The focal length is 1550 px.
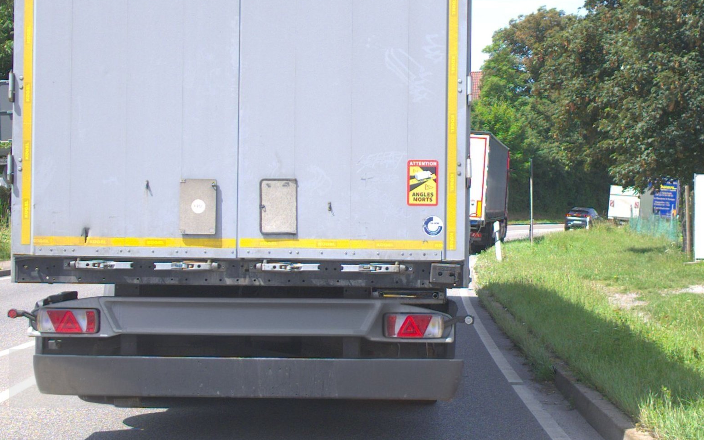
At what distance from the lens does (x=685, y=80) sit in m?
34.5

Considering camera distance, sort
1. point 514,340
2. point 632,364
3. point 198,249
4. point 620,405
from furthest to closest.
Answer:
1. point 514,340
2. point 632,364
3. point 620,405
4. point 198,249

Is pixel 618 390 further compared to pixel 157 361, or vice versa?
pixel 618 390

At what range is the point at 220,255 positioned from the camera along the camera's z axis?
8521 millimetres

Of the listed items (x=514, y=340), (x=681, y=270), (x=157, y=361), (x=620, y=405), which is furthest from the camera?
(x=681, y=270)

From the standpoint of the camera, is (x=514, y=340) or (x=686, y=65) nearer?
(x=514, y=340)

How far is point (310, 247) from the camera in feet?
27.8

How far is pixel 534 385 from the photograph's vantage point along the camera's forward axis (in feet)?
42.4

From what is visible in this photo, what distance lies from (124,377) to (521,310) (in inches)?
442

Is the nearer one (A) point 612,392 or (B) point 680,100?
(A) point 612,392

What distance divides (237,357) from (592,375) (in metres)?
3.68

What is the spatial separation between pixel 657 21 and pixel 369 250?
3217 centimetres

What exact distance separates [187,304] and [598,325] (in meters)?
6.55

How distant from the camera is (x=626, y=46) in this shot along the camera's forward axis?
37026 mm

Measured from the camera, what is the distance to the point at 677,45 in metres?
35.6

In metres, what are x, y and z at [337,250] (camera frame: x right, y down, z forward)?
(-0.08, 0.16, 8.49)

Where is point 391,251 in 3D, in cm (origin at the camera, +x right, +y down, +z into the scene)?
(21, 17, 848)

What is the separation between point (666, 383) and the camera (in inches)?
428

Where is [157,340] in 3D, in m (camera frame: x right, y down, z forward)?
(-1.16, 0.72, 9.24)

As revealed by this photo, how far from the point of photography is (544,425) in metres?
10.6

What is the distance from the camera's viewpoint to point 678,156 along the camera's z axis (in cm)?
3650

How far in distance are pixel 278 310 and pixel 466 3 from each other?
6105 millimetres

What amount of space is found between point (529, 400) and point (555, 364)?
52.4 inches
